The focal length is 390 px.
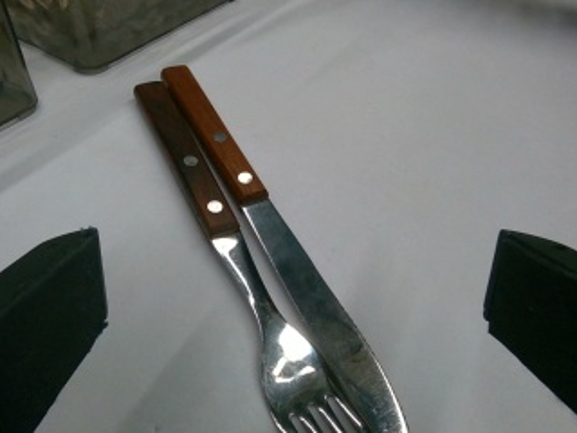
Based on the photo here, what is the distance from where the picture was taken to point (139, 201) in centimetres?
15.5

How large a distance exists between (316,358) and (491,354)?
0.211 ft

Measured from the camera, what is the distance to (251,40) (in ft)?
0.834

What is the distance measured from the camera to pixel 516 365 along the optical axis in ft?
0.463

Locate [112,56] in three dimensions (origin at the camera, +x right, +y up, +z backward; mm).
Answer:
(-96, 87, -205)

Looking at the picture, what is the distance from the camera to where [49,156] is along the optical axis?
0.161 meters

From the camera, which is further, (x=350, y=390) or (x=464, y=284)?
(x=464, y=284)

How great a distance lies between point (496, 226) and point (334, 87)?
11.7 cm

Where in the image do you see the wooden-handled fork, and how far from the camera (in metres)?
(215, 224), 0.144 metres

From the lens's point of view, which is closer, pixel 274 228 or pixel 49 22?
pixel 274 228

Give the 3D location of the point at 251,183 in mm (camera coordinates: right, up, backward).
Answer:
(-15, 14, -160)

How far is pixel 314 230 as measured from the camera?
16.3 centimetres

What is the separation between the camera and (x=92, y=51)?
0.632 feet

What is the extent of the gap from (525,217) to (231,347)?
0.152 metres

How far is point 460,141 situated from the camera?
222mm

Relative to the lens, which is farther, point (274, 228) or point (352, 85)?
point (352, 85)

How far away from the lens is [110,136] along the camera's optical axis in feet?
0.575
